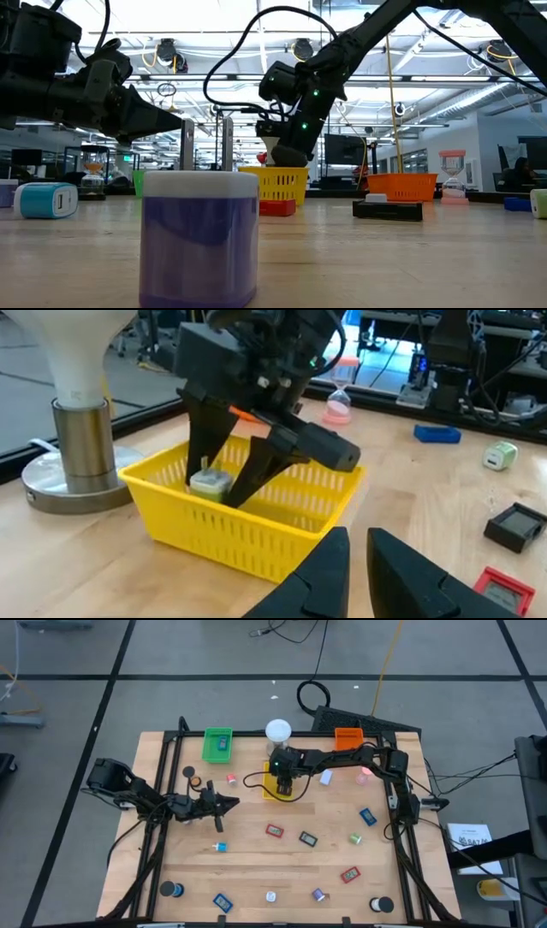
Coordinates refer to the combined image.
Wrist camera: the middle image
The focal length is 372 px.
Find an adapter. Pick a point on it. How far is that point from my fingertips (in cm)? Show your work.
Where the fingertips would meet: pixel (356, 541), depth ≈ 11.0 cm
Adapter: pixel (207, 481), depth ≈ 29.6 cm
Forward = object depth - fingertip depth = 29.6 - 11.0 = 18.6 cm
Right of the fingertips ≈ -10.2 cm
Down from the fingertips ≈ -1.5 cm
Total distance = √(forward² + right² + down²) = √(18.6² + (-10.2)² + (-1.5)²) = 21.3 cm
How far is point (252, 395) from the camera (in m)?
0.249
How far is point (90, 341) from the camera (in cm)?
26.9
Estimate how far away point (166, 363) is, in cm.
29.0
